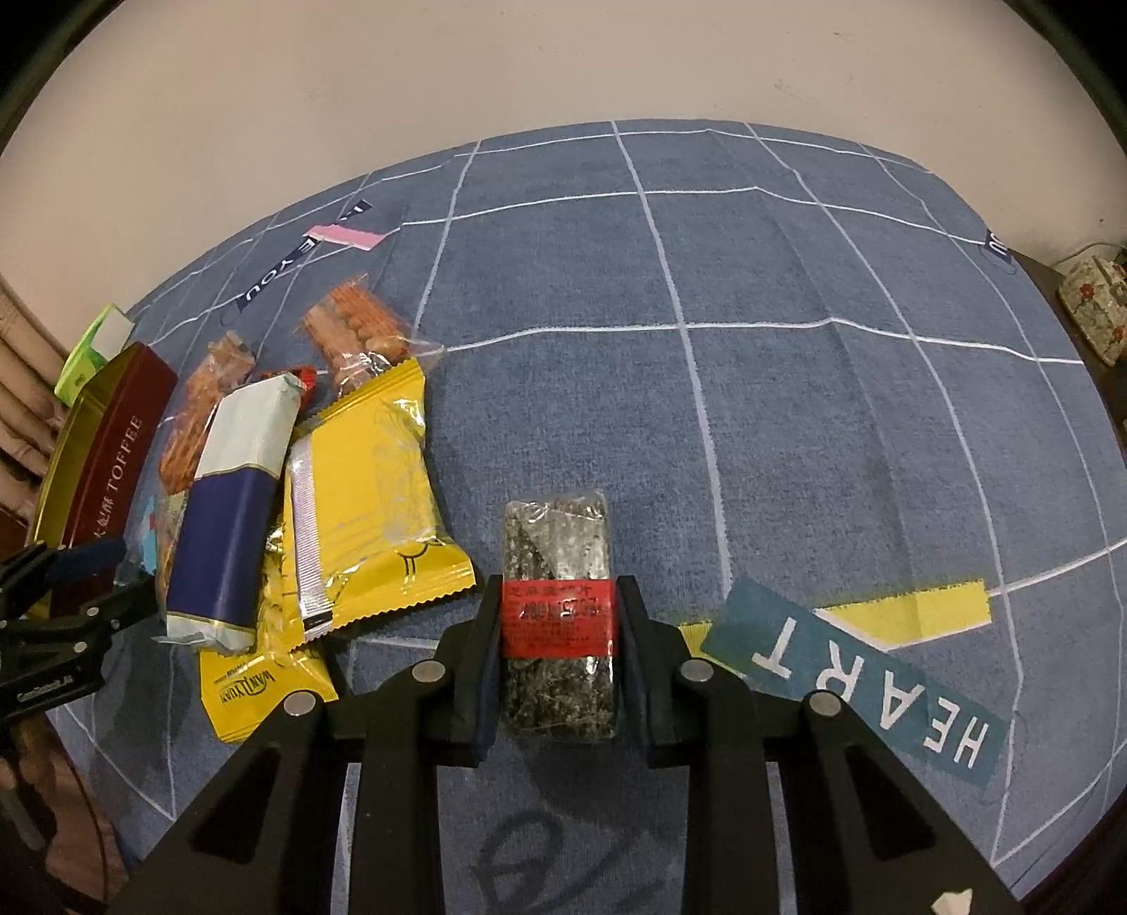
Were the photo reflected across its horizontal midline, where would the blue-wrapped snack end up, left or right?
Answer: left
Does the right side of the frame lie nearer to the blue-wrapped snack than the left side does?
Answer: no
